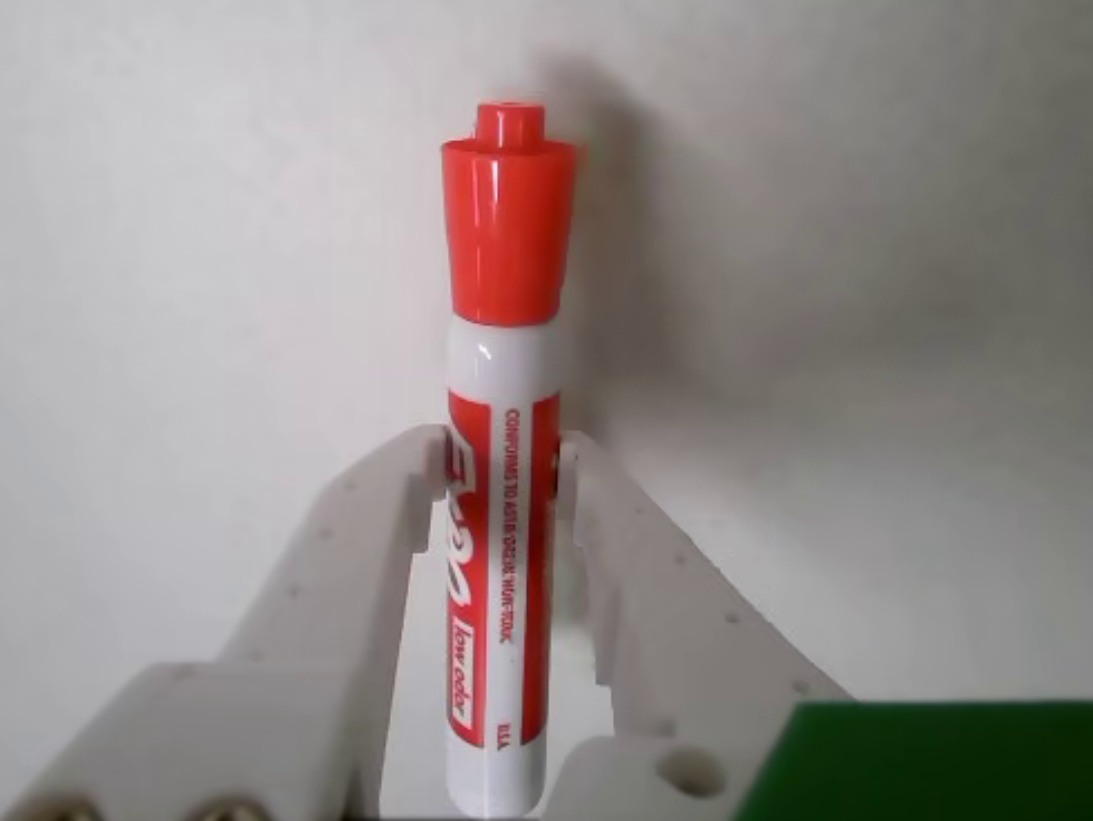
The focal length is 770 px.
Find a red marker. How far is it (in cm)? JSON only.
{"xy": [507, 179], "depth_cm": 12.0}
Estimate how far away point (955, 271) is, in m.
0.14
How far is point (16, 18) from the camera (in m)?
0.13
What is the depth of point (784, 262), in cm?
13.8
